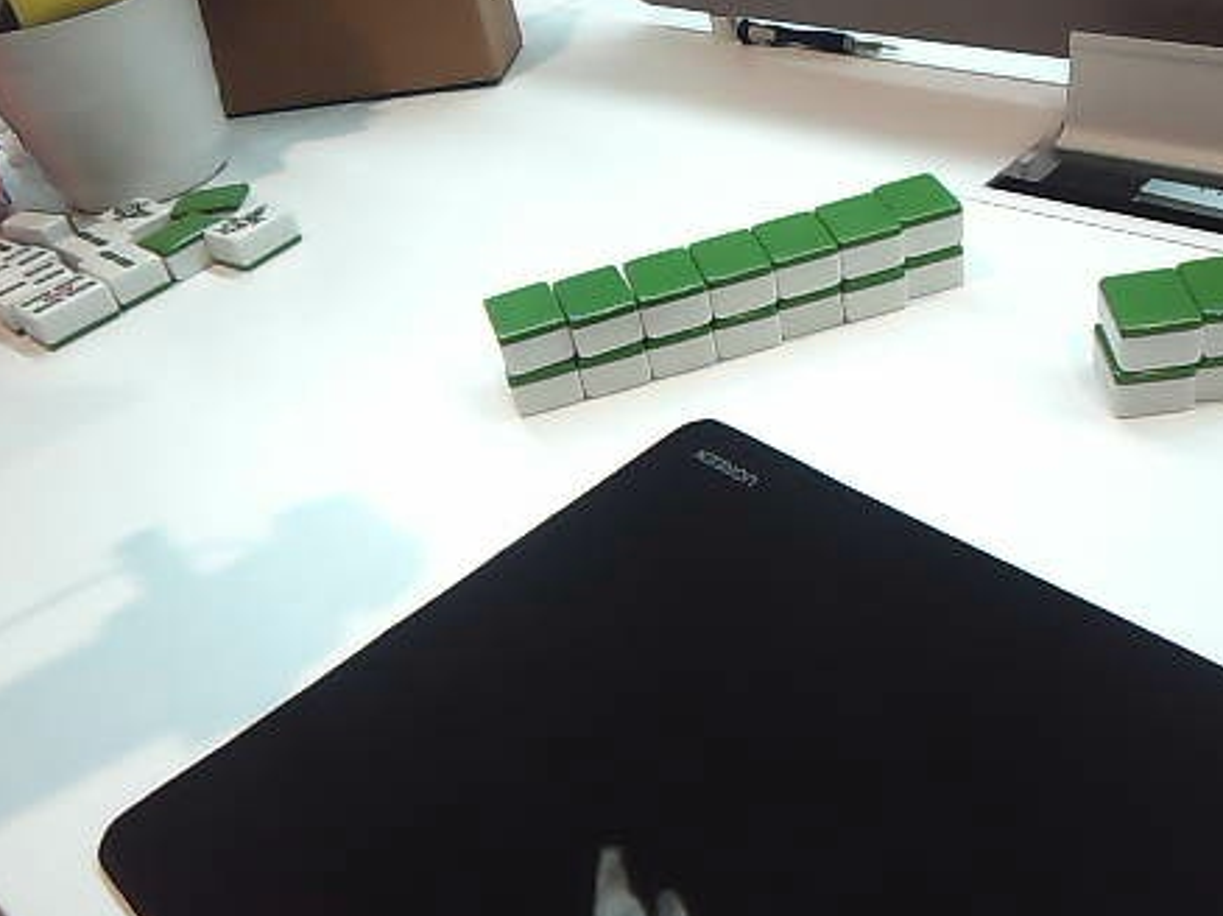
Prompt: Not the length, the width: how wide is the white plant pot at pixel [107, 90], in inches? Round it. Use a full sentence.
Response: The breadth of the white plant pot at pixel [107, 90] is about 5 in.

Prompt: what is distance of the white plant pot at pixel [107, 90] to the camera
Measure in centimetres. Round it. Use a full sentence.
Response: Measured from the camera, the white plant pot at pixel [107, 90] is 79 cm away.

